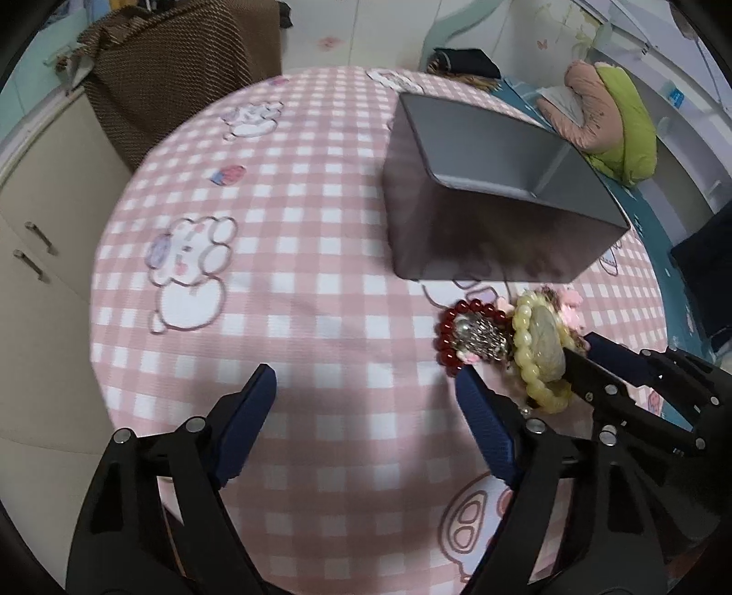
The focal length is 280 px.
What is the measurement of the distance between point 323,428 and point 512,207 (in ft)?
0.410

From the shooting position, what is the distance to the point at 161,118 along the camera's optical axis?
0.500 metres

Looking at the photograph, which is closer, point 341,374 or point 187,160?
point 341,374

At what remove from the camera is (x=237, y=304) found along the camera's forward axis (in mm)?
135

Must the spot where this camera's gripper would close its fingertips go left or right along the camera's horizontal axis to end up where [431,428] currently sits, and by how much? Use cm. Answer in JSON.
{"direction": "right", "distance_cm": 3.0}

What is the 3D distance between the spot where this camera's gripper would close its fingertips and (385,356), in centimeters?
1.1

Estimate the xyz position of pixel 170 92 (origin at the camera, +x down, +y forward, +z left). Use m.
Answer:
(-0.517, 0.441, 0.502)

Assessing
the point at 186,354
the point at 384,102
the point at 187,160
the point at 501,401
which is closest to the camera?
the point at 501,401

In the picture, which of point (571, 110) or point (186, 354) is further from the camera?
point (571, 110)

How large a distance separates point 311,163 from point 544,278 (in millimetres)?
184

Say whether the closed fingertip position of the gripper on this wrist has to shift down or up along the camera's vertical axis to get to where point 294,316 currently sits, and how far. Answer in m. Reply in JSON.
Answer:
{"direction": "up", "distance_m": 0.024}

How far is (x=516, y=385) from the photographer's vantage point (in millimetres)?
131

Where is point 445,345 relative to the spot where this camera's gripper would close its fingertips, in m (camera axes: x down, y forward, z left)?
(-0.010, 0.004, -0.040)

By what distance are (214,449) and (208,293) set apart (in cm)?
9.5

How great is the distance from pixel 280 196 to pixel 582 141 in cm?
141.7

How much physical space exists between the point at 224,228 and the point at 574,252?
0.215 m

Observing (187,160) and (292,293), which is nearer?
(292,293)

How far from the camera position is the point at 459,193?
97mm

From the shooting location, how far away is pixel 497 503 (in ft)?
0.326

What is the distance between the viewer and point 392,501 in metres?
0.099

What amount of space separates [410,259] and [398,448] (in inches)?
3.59

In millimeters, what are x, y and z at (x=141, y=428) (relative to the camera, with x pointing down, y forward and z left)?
(68, 96, 114)

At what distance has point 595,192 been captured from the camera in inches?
5.42

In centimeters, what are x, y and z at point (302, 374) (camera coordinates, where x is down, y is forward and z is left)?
(3.7, 12.4, 2.9)

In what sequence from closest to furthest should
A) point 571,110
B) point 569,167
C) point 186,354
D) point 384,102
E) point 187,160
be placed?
point 186,354 → point 569,167 → point 187,160 → point 384,102 → point 571,110

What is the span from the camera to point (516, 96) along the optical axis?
110.5 cm

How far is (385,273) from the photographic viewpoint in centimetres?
15.4
